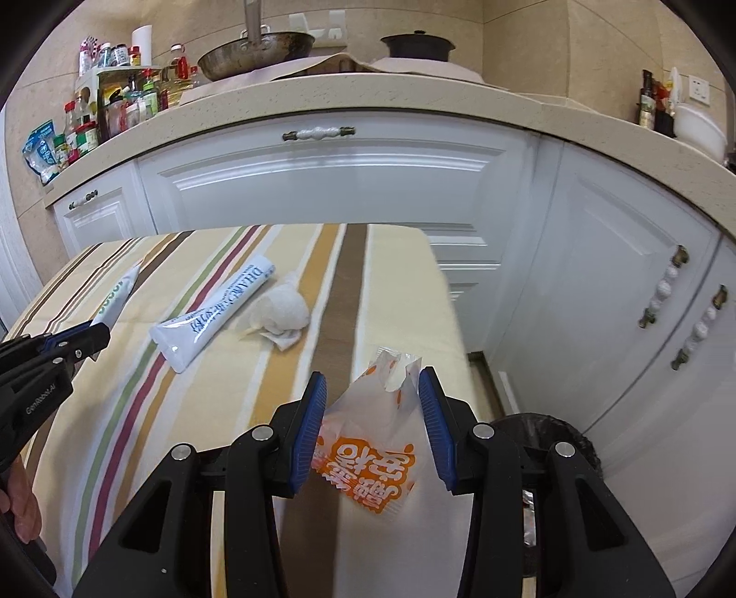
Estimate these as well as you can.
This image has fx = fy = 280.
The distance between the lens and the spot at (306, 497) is 121 millimeters.
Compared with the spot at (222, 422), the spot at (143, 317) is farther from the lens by 74 millimeters.
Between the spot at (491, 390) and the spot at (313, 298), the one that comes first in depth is the spot at (313, 298).
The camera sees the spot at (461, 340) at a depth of 217 millimeters.
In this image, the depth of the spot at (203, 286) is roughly 264 millimeters.
